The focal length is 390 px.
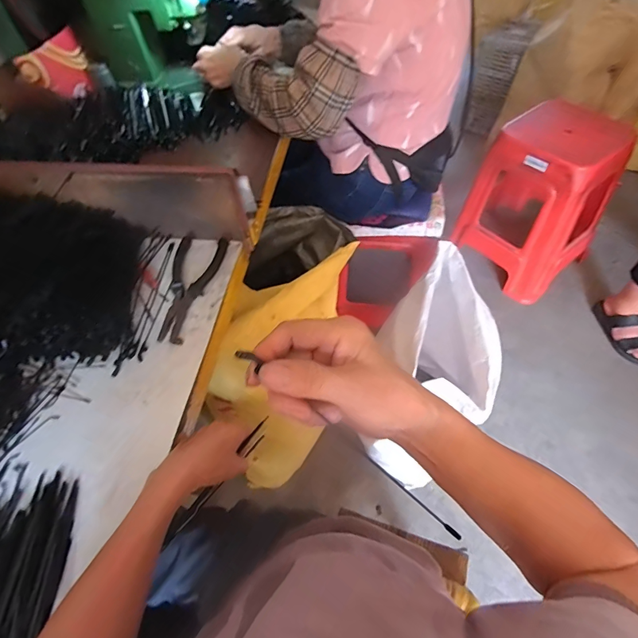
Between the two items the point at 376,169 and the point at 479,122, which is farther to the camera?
the point at 479,122

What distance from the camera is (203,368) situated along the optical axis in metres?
0.499

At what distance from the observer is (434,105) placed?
2.452ft

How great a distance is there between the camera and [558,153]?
1134 millimetres

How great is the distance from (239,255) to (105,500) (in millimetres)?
359

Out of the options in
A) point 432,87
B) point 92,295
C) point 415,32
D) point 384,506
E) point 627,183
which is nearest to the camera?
point 92,295

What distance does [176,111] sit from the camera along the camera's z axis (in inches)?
33.20

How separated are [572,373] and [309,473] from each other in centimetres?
85.5

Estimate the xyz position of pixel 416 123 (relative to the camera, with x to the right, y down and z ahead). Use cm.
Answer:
(19.4, -39.0, 77.7)

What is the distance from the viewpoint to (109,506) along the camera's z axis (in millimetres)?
384

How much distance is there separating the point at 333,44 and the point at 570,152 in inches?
34.08

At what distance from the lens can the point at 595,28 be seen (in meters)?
1.391

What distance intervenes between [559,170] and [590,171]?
0.081 meters

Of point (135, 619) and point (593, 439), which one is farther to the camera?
point (593, 439)

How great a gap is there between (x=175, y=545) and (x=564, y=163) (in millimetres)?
1304

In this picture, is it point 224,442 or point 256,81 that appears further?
point 256,81

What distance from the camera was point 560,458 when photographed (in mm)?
1109

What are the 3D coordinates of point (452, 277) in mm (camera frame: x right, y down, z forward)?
(322, -101, 939)

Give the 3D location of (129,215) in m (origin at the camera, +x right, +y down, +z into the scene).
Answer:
(-0.293, -0.161, 0.602)

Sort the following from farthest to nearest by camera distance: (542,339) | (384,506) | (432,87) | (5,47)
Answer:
(542,339)
(384,506)
(5,47)
(432,87)

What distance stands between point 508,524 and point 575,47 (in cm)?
186.3

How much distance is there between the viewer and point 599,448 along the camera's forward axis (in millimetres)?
1143

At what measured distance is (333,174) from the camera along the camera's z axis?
2.912 feet
